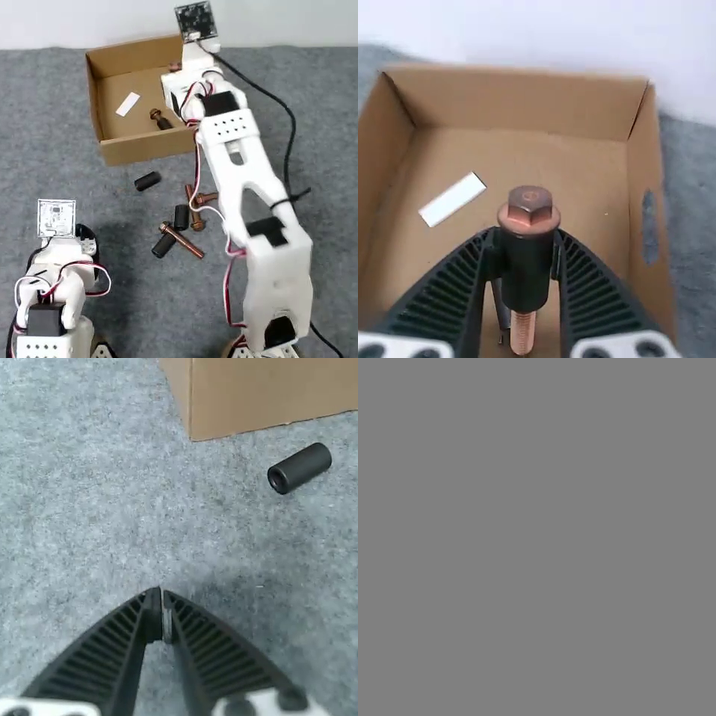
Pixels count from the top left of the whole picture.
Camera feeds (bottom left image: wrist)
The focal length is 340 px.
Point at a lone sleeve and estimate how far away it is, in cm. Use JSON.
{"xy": [298, 468], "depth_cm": 19.6}
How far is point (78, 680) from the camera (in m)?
0.085
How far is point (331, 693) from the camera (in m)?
0.159
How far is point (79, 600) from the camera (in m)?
0.178
